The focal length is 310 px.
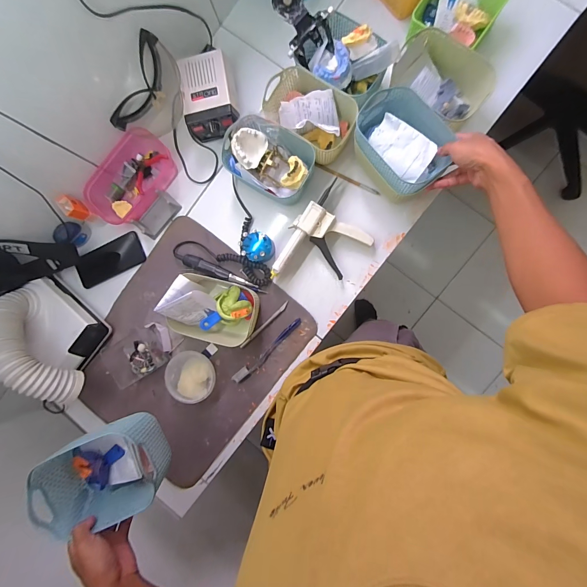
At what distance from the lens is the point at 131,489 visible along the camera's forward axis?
0.49 metres

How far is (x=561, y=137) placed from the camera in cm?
121.7

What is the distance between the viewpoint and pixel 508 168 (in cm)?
41.2

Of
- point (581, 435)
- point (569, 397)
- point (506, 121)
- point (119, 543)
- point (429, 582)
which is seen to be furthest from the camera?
point (506, 121)

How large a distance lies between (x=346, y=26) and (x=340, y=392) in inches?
25.48

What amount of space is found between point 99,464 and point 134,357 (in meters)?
0.24

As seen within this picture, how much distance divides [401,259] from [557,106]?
80.0cm

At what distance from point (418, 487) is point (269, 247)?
502 mm

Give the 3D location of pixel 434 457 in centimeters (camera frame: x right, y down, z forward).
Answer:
(9.9, 11.5, 21.7)

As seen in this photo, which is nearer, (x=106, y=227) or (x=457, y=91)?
(x=457, y=91)

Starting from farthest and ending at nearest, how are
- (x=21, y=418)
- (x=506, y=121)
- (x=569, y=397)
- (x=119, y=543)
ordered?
(x=506, y=121) → (x=21, y=418) → (x=119, y=543) → (x=569, y=397)

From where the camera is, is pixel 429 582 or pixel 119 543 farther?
pixel 119 543

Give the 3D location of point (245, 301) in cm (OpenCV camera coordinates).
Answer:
(-9.7, 1.7, 62.3)

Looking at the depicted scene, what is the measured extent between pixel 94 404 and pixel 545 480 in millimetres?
801

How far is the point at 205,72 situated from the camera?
59.1 cm

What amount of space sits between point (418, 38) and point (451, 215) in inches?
32.98

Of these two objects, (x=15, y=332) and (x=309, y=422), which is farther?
(x=15, y=332)

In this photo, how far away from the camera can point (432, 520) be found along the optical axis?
0.18 meters

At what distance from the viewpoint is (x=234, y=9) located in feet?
2.24

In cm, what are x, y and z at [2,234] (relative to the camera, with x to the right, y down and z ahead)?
(-57.0, -11.7, 60.7)

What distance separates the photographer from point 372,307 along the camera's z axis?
4.501 ft

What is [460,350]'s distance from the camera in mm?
1309

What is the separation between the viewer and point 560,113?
1189 mm
